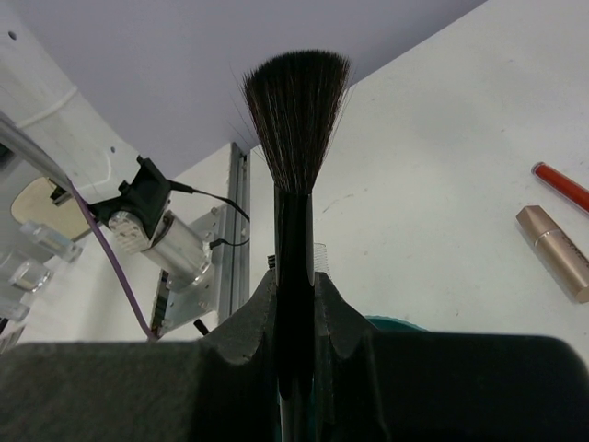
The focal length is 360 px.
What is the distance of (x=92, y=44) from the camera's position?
581 mm

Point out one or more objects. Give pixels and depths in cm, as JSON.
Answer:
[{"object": "black brush", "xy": [296, 120], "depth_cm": 9.7}]

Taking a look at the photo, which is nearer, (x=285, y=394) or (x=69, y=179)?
(x=285, y=394)

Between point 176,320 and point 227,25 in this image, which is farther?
point 227,25

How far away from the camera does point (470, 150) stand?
14.85 inches

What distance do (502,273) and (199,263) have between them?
35.2 centimetres

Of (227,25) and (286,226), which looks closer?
(286,226)

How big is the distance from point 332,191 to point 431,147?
0.418 ft

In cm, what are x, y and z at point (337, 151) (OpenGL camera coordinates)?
(5.4, 10.2, -51.3)

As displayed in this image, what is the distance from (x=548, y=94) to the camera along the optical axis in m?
0.367

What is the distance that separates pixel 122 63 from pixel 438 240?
1.900 feet

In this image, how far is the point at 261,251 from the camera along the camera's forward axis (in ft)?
1.520

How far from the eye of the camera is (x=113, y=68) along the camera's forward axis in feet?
1.991

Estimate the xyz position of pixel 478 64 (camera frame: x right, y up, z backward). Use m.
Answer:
(0.230, 0.204, -0.461)

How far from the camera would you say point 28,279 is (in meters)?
0.764

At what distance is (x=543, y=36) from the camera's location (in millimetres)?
426

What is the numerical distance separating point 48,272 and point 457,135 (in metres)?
0.868

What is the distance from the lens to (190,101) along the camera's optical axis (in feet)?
2.155
